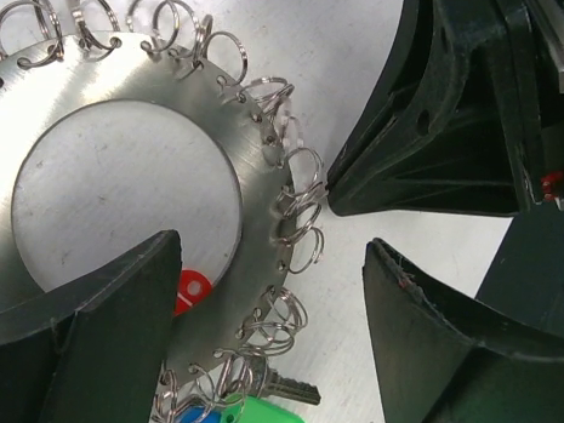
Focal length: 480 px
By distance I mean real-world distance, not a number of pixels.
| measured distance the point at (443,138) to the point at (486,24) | 5 centimeters. |
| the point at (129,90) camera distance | 19 centimeters. |
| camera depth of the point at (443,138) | 16 centimeters. |
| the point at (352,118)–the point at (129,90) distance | 11 centimeters. |
